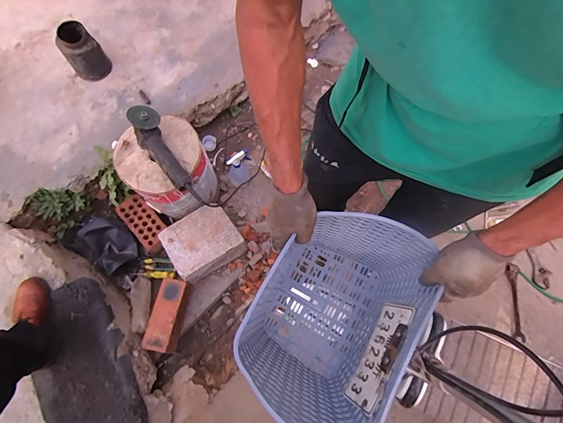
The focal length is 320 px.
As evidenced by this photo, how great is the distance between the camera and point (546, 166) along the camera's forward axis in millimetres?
460

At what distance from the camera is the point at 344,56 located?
5.249ft

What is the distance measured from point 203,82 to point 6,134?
762 millimetres

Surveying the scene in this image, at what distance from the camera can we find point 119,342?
102.3 cm

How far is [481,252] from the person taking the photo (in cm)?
46.5

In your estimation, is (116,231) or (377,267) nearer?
(377,267)

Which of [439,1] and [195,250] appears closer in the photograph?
[439,1]

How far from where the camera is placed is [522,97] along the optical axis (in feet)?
1.005

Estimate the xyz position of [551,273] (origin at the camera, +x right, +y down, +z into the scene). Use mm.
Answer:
(994, 228, 1218)

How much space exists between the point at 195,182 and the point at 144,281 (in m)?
0.442

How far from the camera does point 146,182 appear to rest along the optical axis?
101.7 cm

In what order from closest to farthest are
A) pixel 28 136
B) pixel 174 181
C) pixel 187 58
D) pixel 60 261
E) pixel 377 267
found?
pixel 377 267 → pixel 174 181 → pixel 60 261 → pixel 28 136 → pixel 187 58

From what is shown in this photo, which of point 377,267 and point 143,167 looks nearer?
point 377,267

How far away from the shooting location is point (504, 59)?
271 mm

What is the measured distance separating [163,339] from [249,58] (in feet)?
3.116

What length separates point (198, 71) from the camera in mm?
1365

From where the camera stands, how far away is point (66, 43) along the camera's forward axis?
113.6 centimetres

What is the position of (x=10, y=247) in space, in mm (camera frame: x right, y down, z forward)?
(-887, 119, 1028)

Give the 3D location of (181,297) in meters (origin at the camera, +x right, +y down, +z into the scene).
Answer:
(-0.343, 0.294, 1.089)

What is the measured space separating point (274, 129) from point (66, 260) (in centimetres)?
104.1

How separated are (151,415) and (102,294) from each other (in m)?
0.413

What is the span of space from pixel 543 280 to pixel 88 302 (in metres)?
1.593

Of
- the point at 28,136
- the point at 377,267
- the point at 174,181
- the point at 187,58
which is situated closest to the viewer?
the point at 377,267
